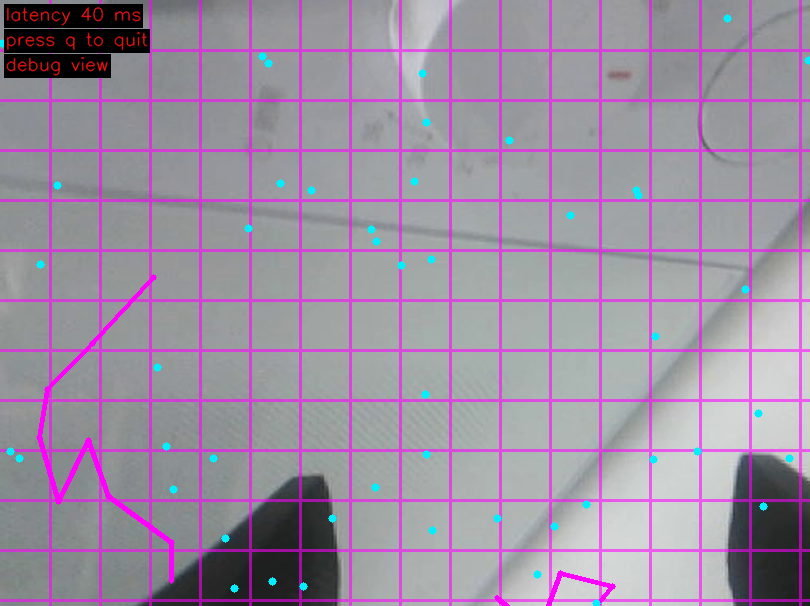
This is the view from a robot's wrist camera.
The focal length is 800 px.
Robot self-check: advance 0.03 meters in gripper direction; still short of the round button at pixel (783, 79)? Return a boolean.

True

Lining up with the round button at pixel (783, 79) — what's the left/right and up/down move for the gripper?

Right: 0.051 meters, then up: 0.060 meters.

